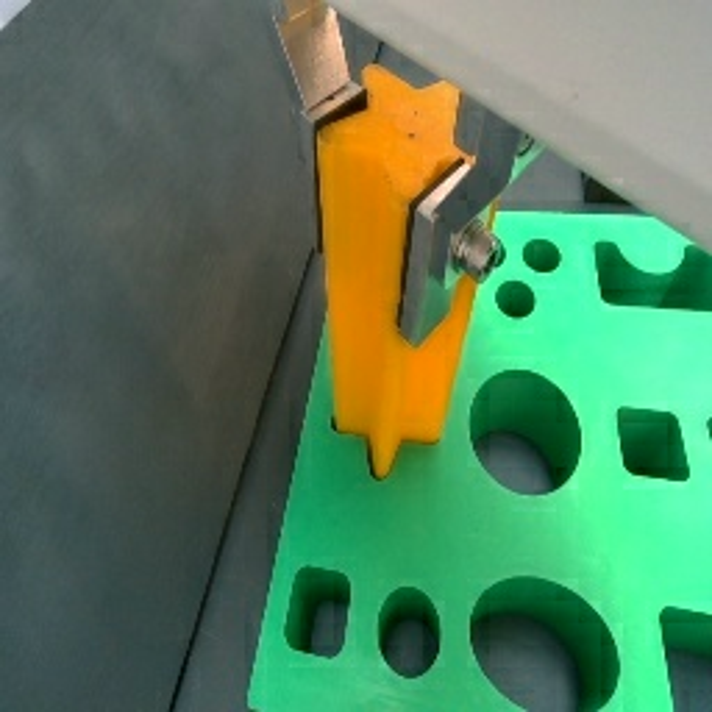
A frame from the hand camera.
Of the spot at pixel (552, 246) and the spot at pixel (563, 349), the more remote from the camera is the spot at pixel (552, 246).
In this photo, of the spot at pixel (212, 524) and the spot at pixel (20, 649), the one closer to the camera is the spot at pixel (20, 649).
Comparing the spot at pixel (307, 563) with the spot at pixel (496, 421), the object at greater depth is the spot at pixel (496, 421).
From the viewpoint of this photo, the spot at pixel (207, 276) is 11.1 inches away.
The actual distance between the spot at pixel (552, 246) and the spot at pixel (307, 563) is close to 7.7 inches.
